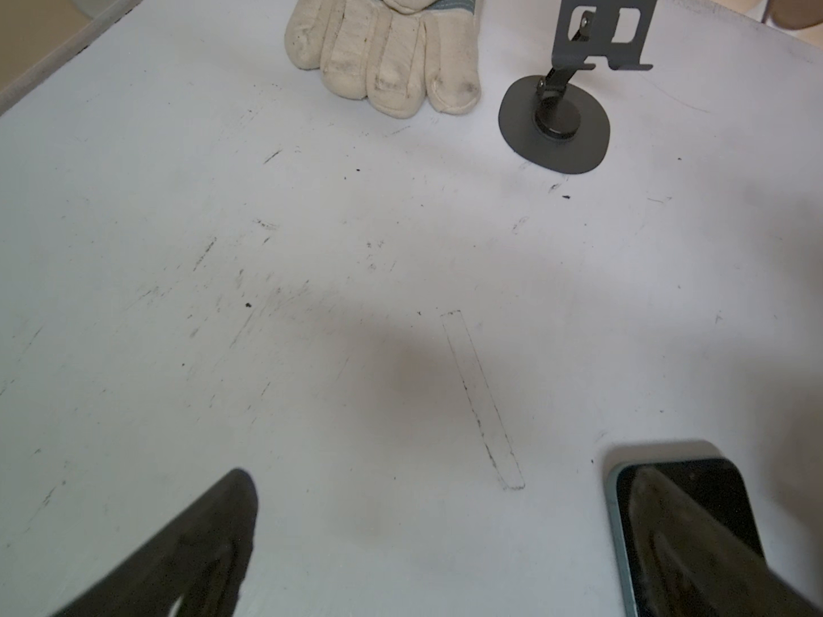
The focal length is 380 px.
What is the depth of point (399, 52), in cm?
25.9
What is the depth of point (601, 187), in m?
0.261
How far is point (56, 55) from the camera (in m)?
0.291
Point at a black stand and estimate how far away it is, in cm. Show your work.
Position in the image: (603, 7)
Endpoints: (556, 28), (648, 69)
Apparent span = √((648 − 556)² + (69 − 28)²) = 101 px
Actual span ≈ 6.0 cm
Distance from the camera = focal length × actual span ÷ apparent span = 380 × 6.0 ÷ 101 = 22.6 cm
